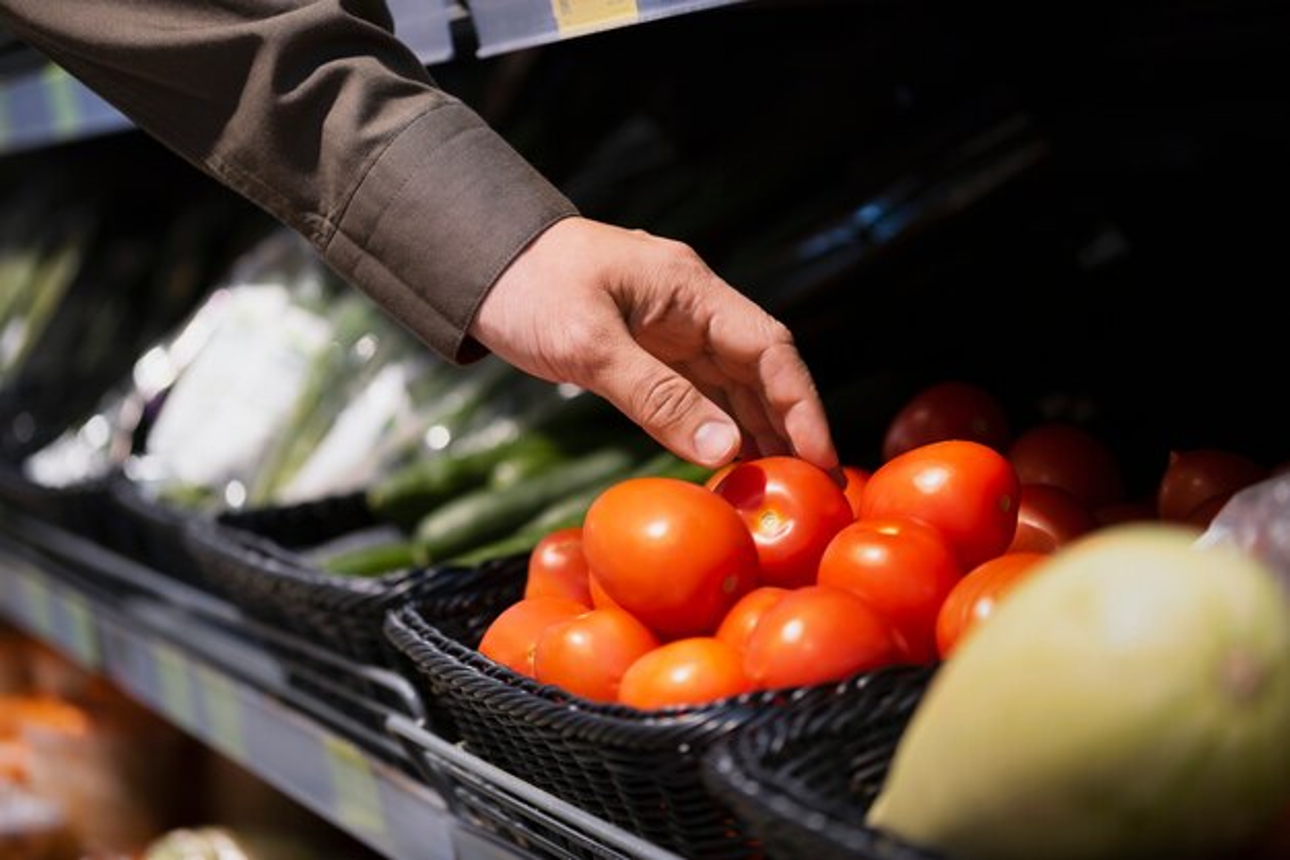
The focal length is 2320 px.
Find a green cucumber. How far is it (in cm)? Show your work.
Position in the image: (578, 508)
Opposite edges: (454, 561), (709, 469)
Size in the image = √((709 − 454)² + (561 − 469)²) = 271 px
Real size ≈ 14.6 cm
Depth = focal length × real size / size in the image = 2320 × 14.6 / 271 = 125.0 cm
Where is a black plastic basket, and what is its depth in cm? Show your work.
Position in the image: (316, 592)
Opposite edges: (188, 551), (514, 597)
Size in the image = √((514 − 188)² + (597 − 551)²) = 329 px
Real size ≈ 17.4 cm
Depth = focal length × real size / size in the image = 2320 × 17.4 / 329 = 122.7 cm
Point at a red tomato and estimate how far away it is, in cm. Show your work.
Position in the image: (668, 553)
Opposite edges: (592, 506), (740, 597)
Size in the image = √((740 − 592)² + (597 − 506)²) = 174 px
Real size ≈ 7.2 cm
Depth = focal length × real size / size in the image = 2320 × 7.2 / 174 = 96.0 cm
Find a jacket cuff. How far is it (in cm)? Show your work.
Position in the image: (442, 225)
Opposite edges: (394, 316), (491, 130)
Size in the image = √((491 − 394)² + (316 − 130)²) = 210 px
Real size ≈ 9.5 cm
Depth = focal length × real size / size in the image = 2320 × 9.5 / 210 = 105.0 cm
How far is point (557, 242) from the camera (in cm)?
101.6
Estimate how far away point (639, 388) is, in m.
0.987
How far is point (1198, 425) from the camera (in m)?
1.174
